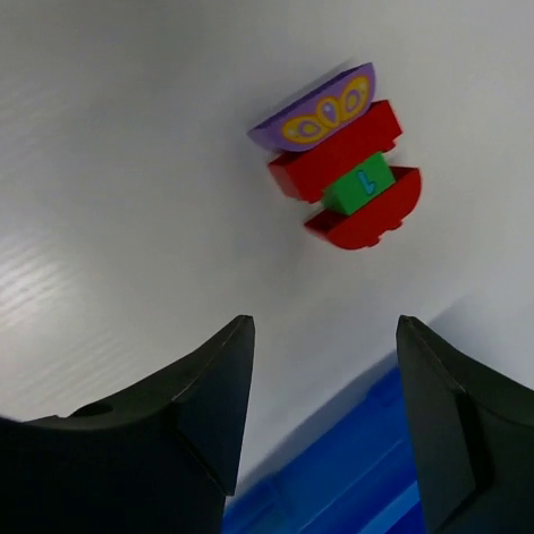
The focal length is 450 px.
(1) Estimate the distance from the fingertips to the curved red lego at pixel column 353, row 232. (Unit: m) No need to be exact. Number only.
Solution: 0.09
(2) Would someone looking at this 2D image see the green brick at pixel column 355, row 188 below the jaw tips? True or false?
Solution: false
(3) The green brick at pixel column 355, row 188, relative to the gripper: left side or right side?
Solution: right
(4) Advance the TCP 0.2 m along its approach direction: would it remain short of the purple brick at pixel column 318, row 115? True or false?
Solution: false
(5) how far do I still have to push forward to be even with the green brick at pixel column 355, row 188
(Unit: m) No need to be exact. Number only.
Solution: 0.10
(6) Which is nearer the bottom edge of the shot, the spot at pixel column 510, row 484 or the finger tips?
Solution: the spot at pixel column 510, row 484
